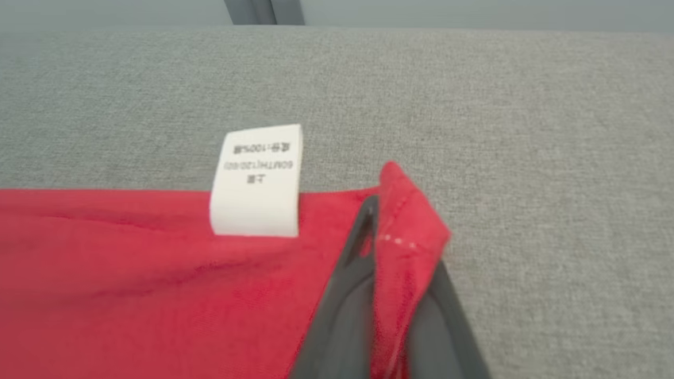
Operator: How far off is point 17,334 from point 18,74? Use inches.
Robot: 8.1 in.
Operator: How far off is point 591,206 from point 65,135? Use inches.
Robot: 10.5 in.
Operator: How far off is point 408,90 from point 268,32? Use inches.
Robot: 4.9 in.
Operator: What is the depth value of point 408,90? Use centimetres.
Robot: 21.7 cm.
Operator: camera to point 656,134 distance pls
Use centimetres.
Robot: 17.4 cm.
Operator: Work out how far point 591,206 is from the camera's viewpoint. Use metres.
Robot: 0.154 m.
